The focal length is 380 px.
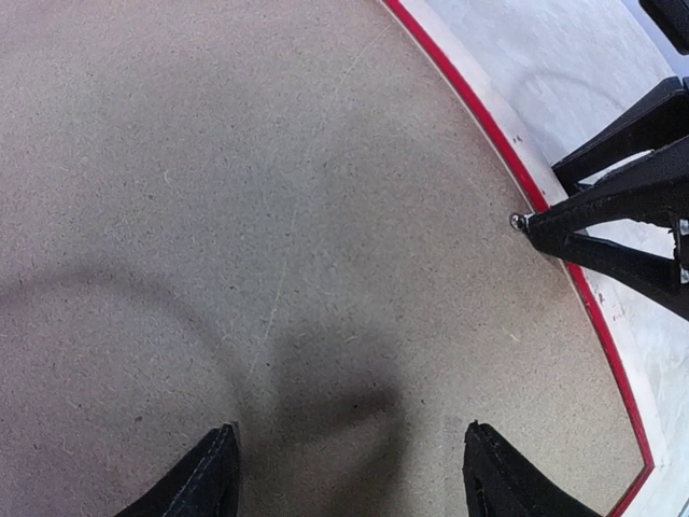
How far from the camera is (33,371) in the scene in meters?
0.085

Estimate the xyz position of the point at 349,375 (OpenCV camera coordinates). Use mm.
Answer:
(1, 35, 110)

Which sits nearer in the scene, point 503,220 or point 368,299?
point 368,299

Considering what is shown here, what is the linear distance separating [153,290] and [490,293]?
112 mm

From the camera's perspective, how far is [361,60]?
14.0cm

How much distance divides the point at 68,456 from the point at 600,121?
31.0 cm

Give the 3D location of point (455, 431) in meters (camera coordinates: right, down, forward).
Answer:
(0.036, 0.057, 0.113)

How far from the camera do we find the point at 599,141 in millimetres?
126

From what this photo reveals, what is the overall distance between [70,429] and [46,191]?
76 millimetres

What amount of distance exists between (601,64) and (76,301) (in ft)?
1.138

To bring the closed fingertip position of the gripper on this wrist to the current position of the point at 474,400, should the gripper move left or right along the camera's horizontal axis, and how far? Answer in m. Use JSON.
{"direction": "right", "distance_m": 0.042}

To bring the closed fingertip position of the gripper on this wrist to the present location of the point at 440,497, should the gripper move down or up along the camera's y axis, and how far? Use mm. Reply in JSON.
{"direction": "down", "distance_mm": 28}

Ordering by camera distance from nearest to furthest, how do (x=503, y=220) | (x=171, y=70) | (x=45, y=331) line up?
(x=45, y=331)
(x=171, y=70)
(x=503, y=220)

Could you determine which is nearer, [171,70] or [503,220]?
[171,70]

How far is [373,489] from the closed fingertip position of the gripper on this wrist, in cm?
2.4

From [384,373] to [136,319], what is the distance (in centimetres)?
7.6

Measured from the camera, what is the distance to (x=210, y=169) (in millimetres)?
114

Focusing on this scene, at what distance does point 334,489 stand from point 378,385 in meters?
0.036

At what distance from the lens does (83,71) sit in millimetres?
109

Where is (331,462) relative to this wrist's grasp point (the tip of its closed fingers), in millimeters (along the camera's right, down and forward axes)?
(-6, 10, 8)

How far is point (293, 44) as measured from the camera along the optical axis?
0.134m

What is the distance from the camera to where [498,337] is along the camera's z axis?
0.126 meters

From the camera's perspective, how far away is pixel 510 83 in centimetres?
17.8

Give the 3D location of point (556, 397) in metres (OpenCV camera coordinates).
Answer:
(0.081, 0.054, 0.125)

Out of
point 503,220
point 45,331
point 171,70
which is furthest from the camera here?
point 503,220

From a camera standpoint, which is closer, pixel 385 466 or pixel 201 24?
pixel 385 466

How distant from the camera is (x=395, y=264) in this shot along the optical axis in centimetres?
12.3
